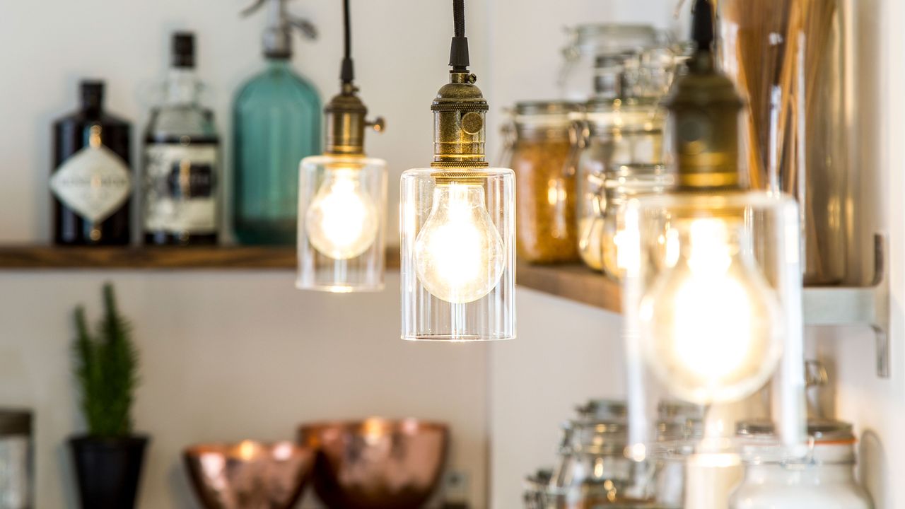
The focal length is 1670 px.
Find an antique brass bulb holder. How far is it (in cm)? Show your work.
Location: (706, 128)
Opposite edges: (701, 50), (713, 191)
Size in the image = √((713 - 701)² + (191 - 50)²) = 142 px
Actual size ≈ 8.3 cm
Distance = focal length × actual size / size in the image = 1670 × 8.3 / 142 = 97.6 cm
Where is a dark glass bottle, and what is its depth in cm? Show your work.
Location: (182, 160)
Opposite edges: (180, 244), (182, 32)
Size in the image = √((182 - 180)² + (244 - 32)²) = 212 px
Actual size ≈ 25.0 cm
Distance = focal length × actual size / size in the image = 1670 × 25.0 / 212 = 196.9 cm
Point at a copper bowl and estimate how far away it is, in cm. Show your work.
Location: (249, 474)
Opposite edges: (189, 474), (310, 473)
Size in the image = √((310 - 189)² + (474 - 473)²) = 121 px
Actual size ≈ 14.2 cm
Distance = focal length × actual size / size in the image = 1670 × 14.2 / 121 = 196.0 cm
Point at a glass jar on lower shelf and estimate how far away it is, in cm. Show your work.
Location: (543, 183)
Opposite edges: (539, 102), (549, 263)
Size in the image = √((549 - 539)² + (263 - 102)²) = 161 px
Actual size ≈ 15.7 cm
Distance = focal length × actual size / size in the image = 1670 × 15.7 / 161 = 162.9 cm
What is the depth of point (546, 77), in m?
2.01
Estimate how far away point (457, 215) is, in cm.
112.2
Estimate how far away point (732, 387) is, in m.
0.97
